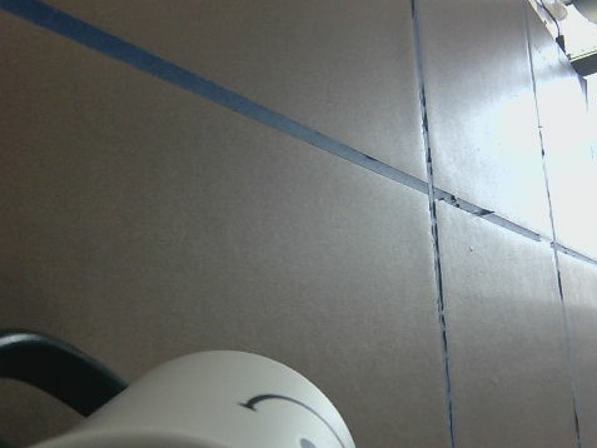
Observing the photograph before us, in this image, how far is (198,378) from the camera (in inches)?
5.41

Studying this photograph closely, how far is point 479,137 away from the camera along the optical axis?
0.60 m

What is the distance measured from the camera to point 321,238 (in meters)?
0.38

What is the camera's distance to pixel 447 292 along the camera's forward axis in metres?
0.49

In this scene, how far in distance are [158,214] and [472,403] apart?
0.32 meters

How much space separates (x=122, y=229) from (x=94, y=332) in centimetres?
4.5

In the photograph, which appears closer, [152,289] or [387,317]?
[152,289]

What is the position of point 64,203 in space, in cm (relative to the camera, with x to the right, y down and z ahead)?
(-9.2, -0.8, 25.5)

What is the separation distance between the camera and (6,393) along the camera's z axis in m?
0.22

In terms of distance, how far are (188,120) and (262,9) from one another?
10.4 cm

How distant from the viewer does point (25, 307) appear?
235 millimetres

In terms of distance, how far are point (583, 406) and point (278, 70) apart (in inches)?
22.63

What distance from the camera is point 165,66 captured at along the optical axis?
0.31 metres

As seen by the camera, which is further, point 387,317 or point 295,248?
point 387,317

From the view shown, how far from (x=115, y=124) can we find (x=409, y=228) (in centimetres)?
24.8

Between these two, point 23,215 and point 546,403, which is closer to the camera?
point 23,215

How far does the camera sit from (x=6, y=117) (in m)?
0.24

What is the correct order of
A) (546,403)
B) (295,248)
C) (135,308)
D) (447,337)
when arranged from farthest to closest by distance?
(546,403)
(447,337)
(295,248)
(135,308)

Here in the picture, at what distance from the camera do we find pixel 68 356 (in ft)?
0.64

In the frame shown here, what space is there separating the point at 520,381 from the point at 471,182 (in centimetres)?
19.9

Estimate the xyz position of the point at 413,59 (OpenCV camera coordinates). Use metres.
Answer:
(0.098, -0.140, 0.515)

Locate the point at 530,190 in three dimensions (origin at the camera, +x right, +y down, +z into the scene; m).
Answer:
(0.270, -0.039, 0.692)

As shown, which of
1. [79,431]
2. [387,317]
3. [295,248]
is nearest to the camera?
[79,431]
